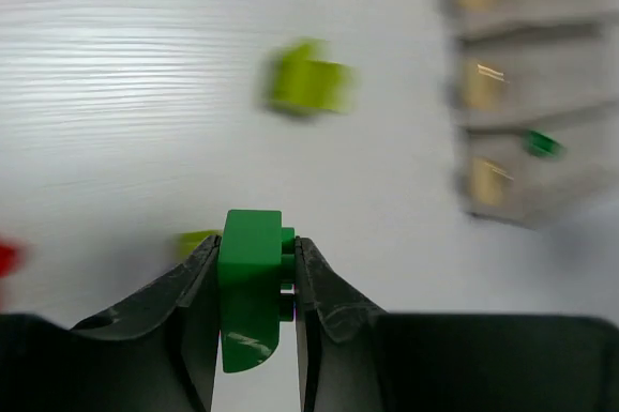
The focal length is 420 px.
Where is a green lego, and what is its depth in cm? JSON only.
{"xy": [252, 286], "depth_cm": 12.6}
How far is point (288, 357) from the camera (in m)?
0.339
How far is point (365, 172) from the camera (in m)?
0.349
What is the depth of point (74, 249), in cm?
26.4
